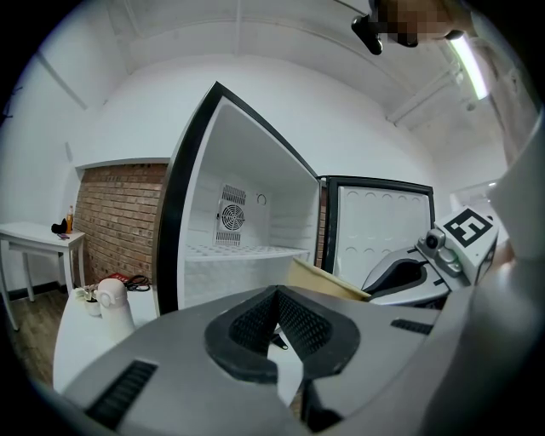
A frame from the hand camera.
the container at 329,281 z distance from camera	5.9 inches
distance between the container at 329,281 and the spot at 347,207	11.7 inches
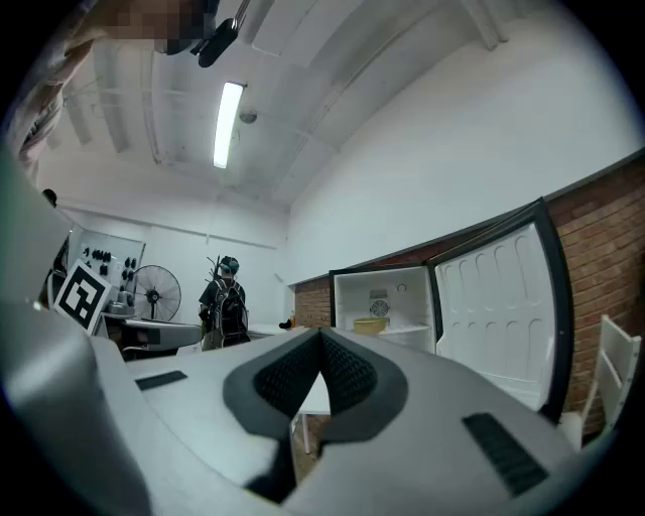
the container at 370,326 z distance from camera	20.3 inches
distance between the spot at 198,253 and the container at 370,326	104.2 inches
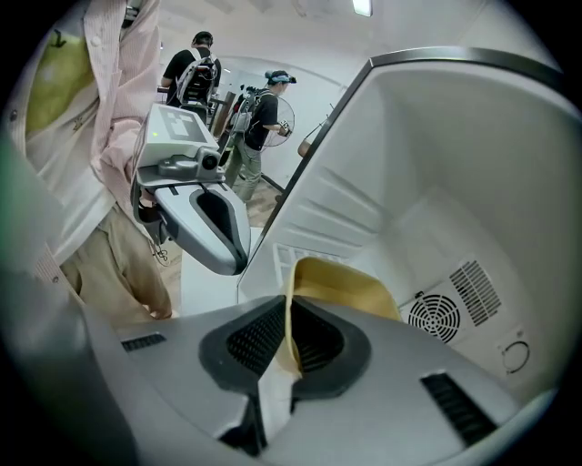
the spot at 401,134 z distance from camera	4.1 inches
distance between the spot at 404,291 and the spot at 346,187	7.8 inches
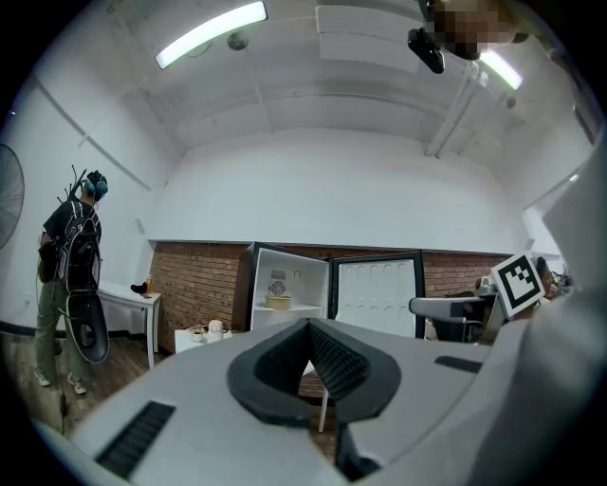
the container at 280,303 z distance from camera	21.4 inches
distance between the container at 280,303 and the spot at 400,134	97.0 inches
